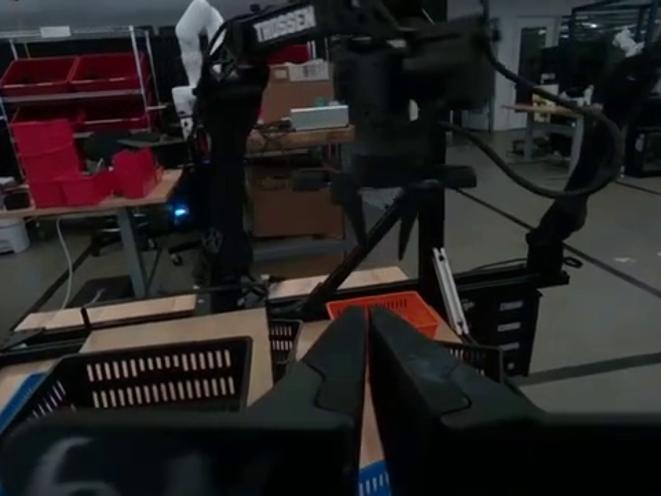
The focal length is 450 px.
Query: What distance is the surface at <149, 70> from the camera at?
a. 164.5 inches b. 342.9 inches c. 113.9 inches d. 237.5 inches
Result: a
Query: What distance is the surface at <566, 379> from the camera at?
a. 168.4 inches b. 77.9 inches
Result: b
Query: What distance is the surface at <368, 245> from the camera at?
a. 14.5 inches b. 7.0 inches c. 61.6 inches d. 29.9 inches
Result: d
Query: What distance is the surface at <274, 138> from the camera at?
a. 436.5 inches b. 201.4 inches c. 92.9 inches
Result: c
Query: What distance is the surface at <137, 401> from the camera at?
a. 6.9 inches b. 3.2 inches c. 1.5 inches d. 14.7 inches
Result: d
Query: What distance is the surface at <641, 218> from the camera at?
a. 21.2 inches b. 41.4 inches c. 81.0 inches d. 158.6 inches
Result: d
